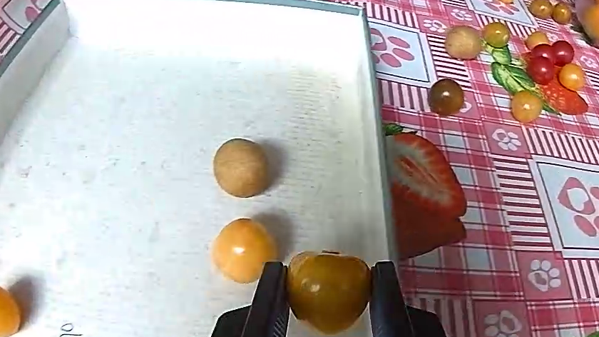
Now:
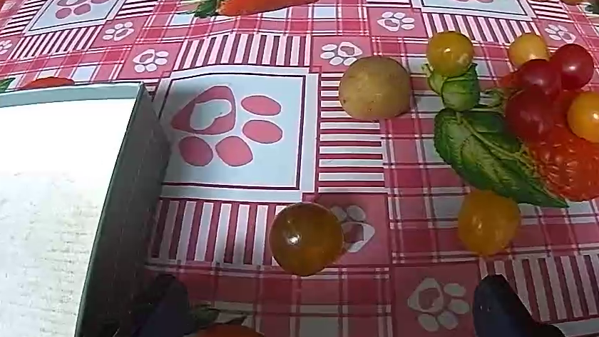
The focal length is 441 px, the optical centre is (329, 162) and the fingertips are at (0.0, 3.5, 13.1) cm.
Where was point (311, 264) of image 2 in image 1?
[450, 109]
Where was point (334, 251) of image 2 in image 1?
[461, 103]
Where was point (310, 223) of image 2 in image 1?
[452, 87]
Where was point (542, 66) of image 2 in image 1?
[546, 47]
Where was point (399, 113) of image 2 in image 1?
[472, 58]
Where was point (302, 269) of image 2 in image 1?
[443, 112]
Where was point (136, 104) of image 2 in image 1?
[361, 17]
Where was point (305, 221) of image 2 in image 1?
[450, 86]
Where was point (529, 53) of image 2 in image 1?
[538, 41]
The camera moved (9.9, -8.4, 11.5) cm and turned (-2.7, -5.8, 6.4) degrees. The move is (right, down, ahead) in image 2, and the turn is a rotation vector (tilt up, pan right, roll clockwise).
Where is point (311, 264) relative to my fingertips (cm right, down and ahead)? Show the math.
Match in image 1: (450, 109)
Lens distortion: small
Without the rotation = (450, 109) rotated by (2.7, 5.8, -6.4) degrees = (492, 69)
Shift in y = 69 − 264 = -195 px
Pixels from centre = 69 − 162 = -93 px
Depth = (focal length × move down − pixels from centre × move ahead) / shift = (441 × (-8.4) − (-93) × 11.5) / (-195) = (-3704.4 − (-1069.5)) / (-195) = -2634.9 / (-195) = 13.5 cm
Right of the camera = (x − centre x) × depth / focal length = (311 − 329) × 13.5 / 441 = -0.6 cm
Down from the camera = (y − centre y) × depth / focal length = (264 − 162) × 13.5 / 441 = 3.1 cm
From the fingertips = (right, down, depth) − fingertips = (-0.6, 3.1, 13.5) − (0.0, 3.5, 13.1) = (-0.6, -0.4, 0.4) cm
Is that point where the fingertips would close? maybe
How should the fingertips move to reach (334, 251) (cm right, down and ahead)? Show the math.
Match in image 1: (461, 103)
Lens distortion: small
Without the rotation = (461, 103) rotated by (2.7, 5.8, -6.4) degrees = (504, 62)
Shift in y = 62 − 251 = -189 px
Pixels from centre = 62 − 162 = -100 px
Depth = (focal length × move down − pixels from centre × move ahead) / shift = (441 × (-8.4) − (-100) × 11.5) / (-189) = (-3704.4 − (-1150)) / (-189) = -2554.4 / (-189) = 13.5 cm
Right of the camera = (x − centre x) × depth / focal length = (334 − 329) × 13.5 / 441 = 0.2 cm
Down from the camera = (y − centre y) × depth / focal length = (251 − 162) × 13.5 / 441 = 2.7 cm
From the fingertips = (right, down, depth) − fingertips = (0.2, 2.7, 13.5) − (0.0, 3.5, 13.1) = (0.2, -0.8, 0.4) cm
Is that point where the fingertips would close? maybe
